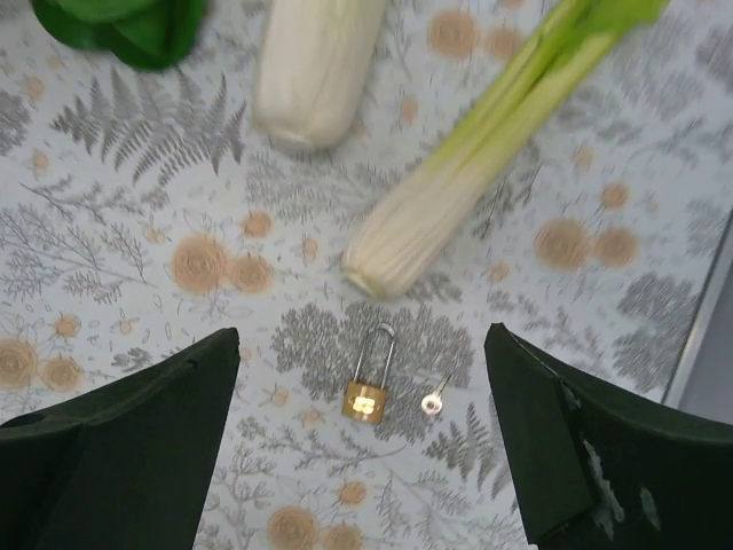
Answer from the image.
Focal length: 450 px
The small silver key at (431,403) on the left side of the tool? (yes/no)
no
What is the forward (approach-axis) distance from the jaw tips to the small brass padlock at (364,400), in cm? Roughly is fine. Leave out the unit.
7
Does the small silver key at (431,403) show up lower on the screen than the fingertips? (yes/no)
yes
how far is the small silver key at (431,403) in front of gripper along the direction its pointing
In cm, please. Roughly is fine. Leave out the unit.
7
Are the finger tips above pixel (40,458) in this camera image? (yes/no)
yes
